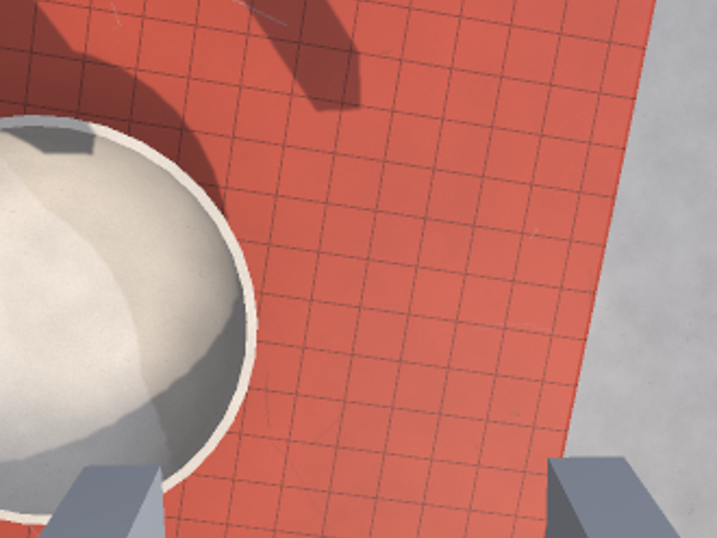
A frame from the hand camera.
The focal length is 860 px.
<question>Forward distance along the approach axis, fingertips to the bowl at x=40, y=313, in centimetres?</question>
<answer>about 13.0 cm</answer>
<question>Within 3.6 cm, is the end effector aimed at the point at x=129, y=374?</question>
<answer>no</answer>
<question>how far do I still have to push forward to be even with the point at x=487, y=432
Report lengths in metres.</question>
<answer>about 0.138 m</answer>
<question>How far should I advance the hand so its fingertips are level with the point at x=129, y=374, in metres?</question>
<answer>about 0.130 m</answer>
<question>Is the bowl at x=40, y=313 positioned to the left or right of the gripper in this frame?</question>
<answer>left</answer>
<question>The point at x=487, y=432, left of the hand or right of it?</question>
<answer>right</answer>
